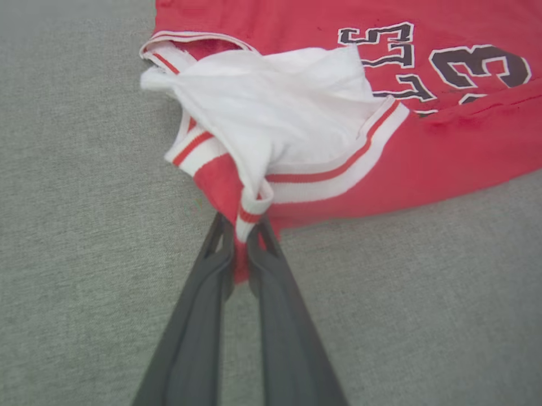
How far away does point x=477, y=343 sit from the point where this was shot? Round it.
About 16 cm.
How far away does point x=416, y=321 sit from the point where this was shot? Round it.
About 16 cm.
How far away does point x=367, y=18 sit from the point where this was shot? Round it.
About 24 cm.
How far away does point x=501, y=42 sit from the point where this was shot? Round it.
About 24 cm.
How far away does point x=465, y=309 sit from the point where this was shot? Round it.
About 16 cm.
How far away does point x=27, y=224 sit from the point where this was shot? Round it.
About 15 cm.
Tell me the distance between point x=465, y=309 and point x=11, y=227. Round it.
About 27 cm.
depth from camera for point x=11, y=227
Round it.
About 15 cm.
